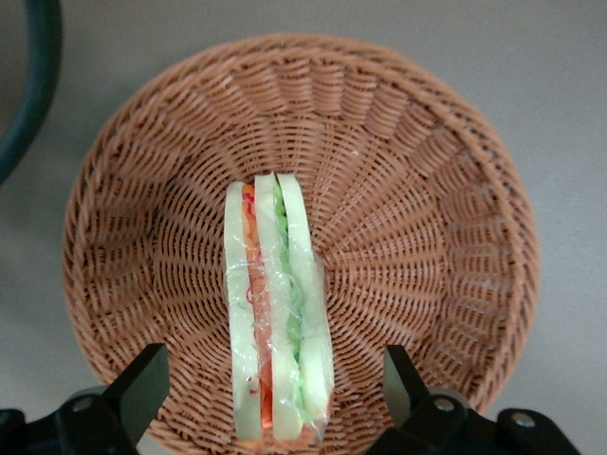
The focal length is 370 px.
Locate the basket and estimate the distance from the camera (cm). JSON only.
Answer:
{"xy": [417, 161], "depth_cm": 24.3}

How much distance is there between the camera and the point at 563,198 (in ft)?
0.854

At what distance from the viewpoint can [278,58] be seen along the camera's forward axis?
201 millimetres

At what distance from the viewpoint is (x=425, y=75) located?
0.650ft

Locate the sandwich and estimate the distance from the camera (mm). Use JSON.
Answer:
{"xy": [277, 313], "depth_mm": 186}

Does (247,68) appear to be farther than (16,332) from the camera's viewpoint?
No

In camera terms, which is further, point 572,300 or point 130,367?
point 572,300

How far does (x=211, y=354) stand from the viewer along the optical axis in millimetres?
284

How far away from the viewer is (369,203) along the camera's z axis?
0.251 meters

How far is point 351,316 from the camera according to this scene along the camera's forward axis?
0.268 meters

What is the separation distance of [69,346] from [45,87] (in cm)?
20.2

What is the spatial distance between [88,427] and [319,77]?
7.69 inches

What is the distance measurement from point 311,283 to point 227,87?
0.414 ft

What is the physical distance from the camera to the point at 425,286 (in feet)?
0.858

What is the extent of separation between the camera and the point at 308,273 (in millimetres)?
202

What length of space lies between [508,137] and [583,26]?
0.264 feet

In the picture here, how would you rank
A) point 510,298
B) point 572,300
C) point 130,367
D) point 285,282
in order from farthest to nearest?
point 572,300 → point 510,298 → point 285,282 → point 130,367

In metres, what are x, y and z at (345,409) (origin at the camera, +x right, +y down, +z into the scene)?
(0.030, 0.135, 0.280)

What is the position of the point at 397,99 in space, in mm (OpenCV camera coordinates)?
(53, -76, 210)
